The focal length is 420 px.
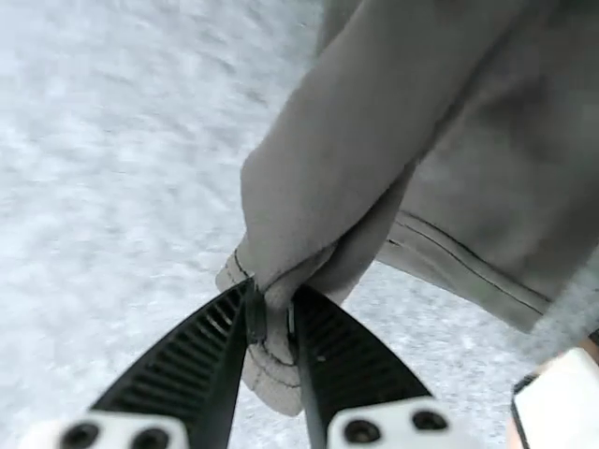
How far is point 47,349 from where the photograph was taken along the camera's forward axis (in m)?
0.32

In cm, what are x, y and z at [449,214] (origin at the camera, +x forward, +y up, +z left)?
(20.5, 0.3, -7.7)

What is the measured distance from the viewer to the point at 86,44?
0.24 m

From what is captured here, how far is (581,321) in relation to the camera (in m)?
0.21

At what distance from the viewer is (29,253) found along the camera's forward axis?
0.966ft

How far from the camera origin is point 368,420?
0.07 metres

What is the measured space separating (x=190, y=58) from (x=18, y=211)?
0.536ft

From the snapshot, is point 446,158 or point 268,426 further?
point 268,426

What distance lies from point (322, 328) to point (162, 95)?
0.18m

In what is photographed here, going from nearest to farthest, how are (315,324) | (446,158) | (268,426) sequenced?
(315,324)
(446,158)
(268,426)

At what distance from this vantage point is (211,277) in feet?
0.86

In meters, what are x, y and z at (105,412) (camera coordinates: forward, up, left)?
(0.077, -0.035, 0.033)

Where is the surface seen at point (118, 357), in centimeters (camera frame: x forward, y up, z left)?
(30.1, -9.7, 12.0)

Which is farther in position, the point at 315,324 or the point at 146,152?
the point at 146,152

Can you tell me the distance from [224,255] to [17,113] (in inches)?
6.09

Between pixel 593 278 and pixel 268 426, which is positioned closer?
pixel 593 278

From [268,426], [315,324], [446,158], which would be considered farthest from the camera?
[268,426]

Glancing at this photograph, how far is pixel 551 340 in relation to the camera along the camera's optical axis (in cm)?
22.2

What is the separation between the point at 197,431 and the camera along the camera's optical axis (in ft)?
0.25

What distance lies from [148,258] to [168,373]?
0.623 ft

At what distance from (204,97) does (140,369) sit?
0.17 m

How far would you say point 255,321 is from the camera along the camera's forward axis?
12.3 cm

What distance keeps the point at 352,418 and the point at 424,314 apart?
0.564 ft
